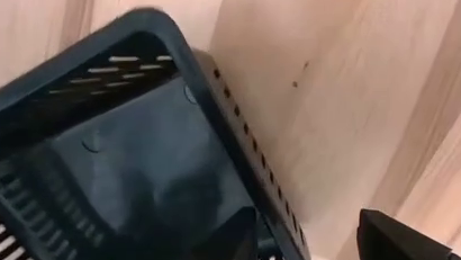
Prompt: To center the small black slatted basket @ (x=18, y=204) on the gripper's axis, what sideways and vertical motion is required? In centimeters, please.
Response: 13.0 centimeters to the left, 2.3 centimeters down

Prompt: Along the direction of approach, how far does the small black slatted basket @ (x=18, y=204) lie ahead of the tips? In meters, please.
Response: roughly 0.052 meters

